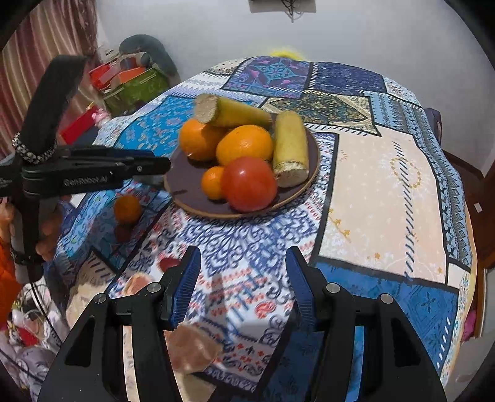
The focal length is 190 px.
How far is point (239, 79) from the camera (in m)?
0.429
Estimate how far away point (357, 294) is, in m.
0.130
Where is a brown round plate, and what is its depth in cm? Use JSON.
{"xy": [182, 179], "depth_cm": 23.2}
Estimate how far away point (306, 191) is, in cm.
19.8
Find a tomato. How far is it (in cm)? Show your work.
Position in the image: (248, 179)
Edge pixels: (239, 157), (256, 210)
Size in pixels = √((256 - 239)² + (210 - 157)²) = 56 px
Physical size ≈ 4.8 cm
Depth = focal length × physical size / size in pixels = 190 × 4.8 / 56 = 16.3 cm
